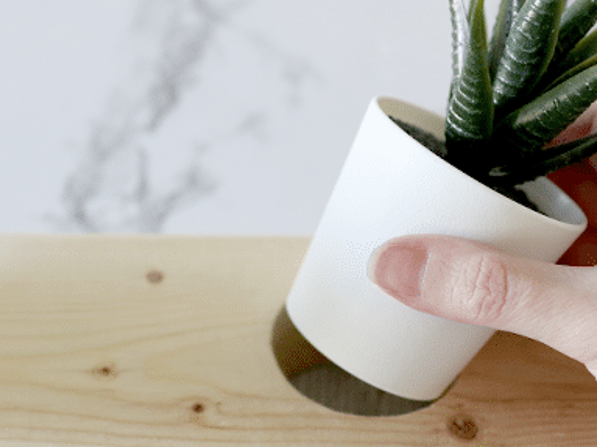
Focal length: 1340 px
is the white ceramic pot at column 404, row 209 thinner than 30 millimeters across
Reply YES or NO. NO.
what length is the pot rim at column 535, row 187
No need to be exact. Tell me briefly. Around 61 millimeters, longest side.
